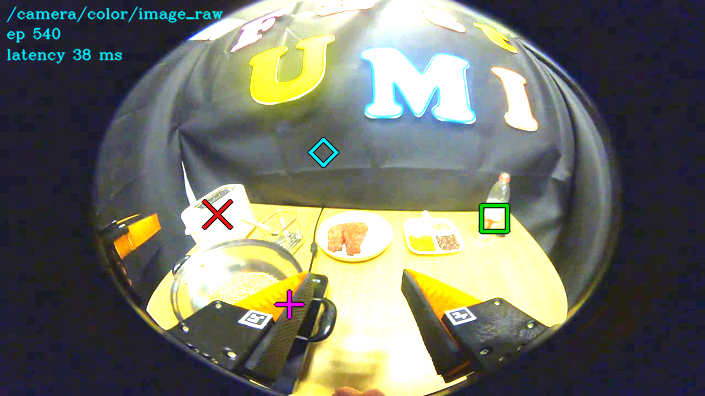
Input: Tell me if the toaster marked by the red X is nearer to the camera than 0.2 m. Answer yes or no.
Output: no
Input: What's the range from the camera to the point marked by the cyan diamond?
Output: The camera is 0.537 m from the point marked by the cyan diamond.
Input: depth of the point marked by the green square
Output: Approximately 0.373 m.
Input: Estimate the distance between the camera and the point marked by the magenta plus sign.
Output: Around 0.086 m.
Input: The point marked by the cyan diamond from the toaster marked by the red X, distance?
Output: Somewhere around 0.378 m.
